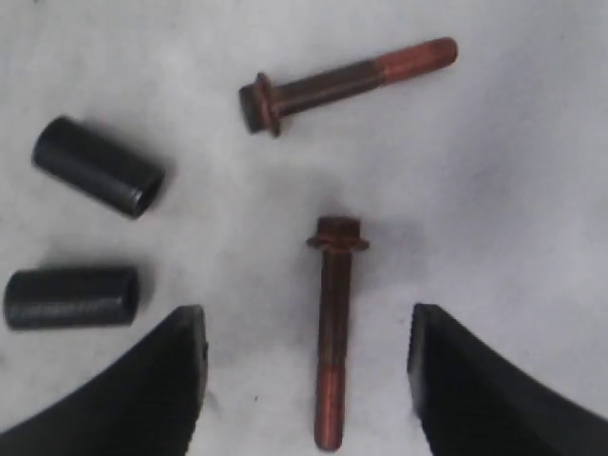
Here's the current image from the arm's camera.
**depth from camera for the copper-coloured flange bolt at pixel (332, 332)
I need it in centimetres.**
roughly 14.7 cm

**depth from camera for pixel (466, 357)
I need it in centimetres.**
roughly 8.9 cm

**depth from camera for pixel (273, 383)
I need it in centimetres.**
roughly 15.5 cm

**depth from camera for pixel (530, 19)
I need it in centimetres.**
roughly 16.0 cm

**depth from camera for pixel (221, 36)
I need it in centimetres.**
roughly 15.3 cm

**depth from camera for pixel (367, 174)
I need it in centimetres.**
roughly 15.7 cm

**What's the distance from my viewpoint to pixel (304, 66) in centimetres?**
roughly 15.5 cm

